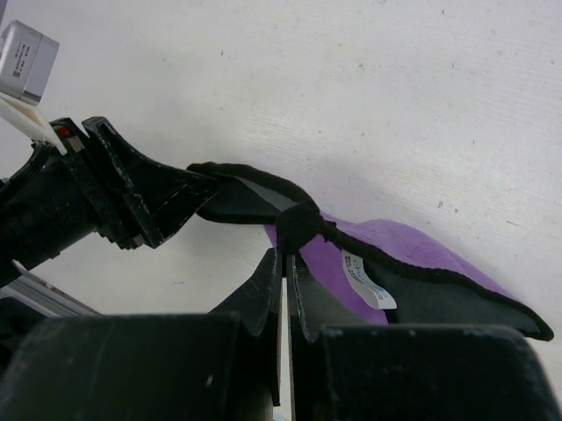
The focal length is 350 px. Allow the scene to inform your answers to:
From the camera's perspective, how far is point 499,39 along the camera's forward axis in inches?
12.43

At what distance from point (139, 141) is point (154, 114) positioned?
3.9 cm

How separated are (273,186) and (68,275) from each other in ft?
1.009

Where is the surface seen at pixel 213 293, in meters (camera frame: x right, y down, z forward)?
(-0.084, 0.087, 0.390)

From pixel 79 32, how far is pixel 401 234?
1.568ft

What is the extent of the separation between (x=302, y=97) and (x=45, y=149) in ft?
0.788

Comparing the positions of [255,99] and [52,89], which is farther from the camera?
[52,89]

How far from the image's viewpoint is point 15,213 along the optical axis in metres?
0.214

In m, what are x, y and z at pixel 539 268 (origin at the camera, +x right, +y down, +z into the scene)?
(0.224, 0.047, 0.305)

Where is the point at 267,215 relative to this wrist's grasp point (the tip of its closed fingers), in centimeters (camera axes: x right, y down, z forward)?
(-2.0, -1.9, 20.5)

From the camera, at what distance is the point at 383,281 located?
0.329m

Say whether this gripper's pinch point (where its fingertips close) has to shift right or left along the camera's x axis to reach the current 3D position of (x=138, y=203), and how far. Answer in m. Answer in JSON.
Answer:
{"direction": "left", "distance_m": 0.104}

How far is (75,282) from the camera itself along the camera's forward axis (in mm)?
442

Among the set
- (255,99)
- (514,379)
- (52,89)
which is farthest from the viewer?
(52,89)

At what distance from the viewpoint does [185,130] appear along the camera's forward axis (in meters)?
0.403

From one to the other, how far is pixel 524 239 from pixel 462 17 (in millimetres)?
216

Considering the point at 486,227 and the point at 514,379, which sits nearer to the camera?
the point at 514,379

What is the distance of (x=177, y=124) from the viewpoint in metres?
0.406

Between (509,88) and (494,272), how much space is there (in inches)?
6.68

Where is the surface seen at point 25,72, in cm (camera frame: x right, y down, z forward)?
(-15.3, -8.4, 19.9)

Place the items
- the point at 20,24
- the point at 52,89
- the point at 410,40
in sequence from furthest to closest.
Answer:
the point at 52,89, the point at 410,40, the point at 20,24

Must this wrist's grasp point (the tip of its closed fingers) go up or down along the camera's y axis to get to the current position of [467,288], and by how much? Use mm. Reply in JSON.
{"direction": "down", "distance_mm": 48}

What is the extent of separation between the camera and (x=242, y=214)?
1.192 feet

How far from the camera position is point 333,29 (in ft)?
1.174

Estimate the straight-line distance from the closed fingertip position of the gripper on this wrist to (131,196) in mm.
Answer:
142

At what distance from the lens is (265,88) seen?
14.84 inches
